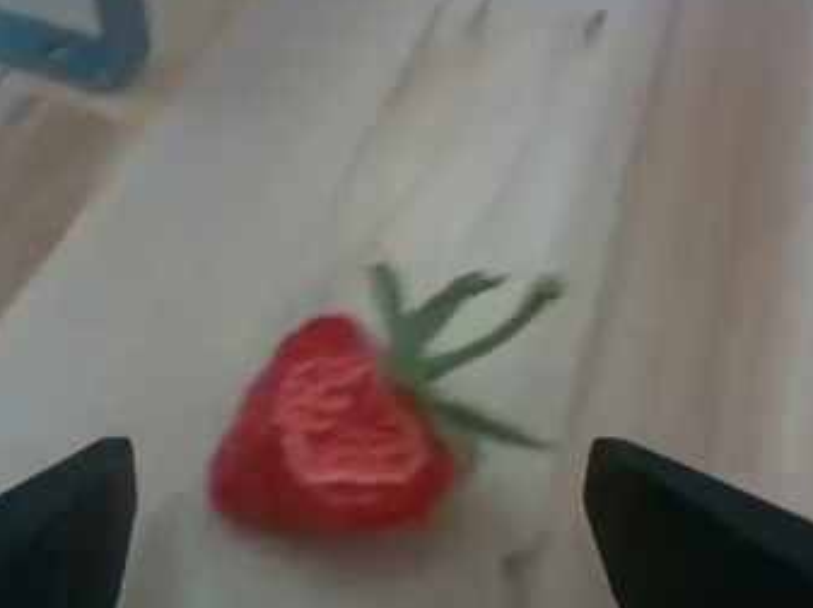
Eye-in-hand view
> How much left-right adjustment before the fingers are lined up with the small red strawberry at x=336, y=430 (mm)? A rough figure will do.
left: 6
